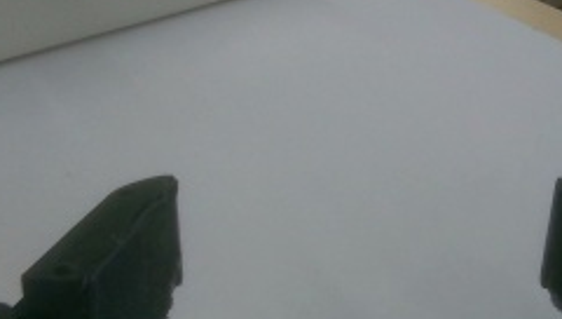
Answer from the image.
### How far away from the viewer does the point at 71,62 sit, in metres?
It's roughly 0.361 m from the lens.

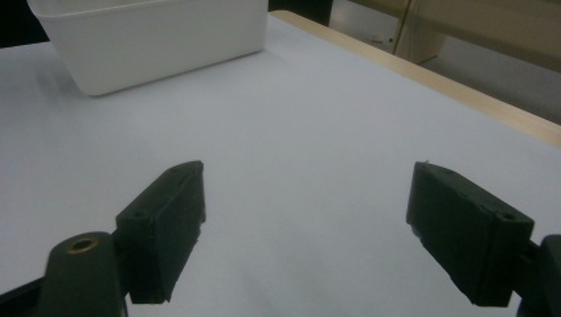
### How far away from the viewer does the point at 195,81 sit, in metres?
It's roughly 0.375 m from the lens.

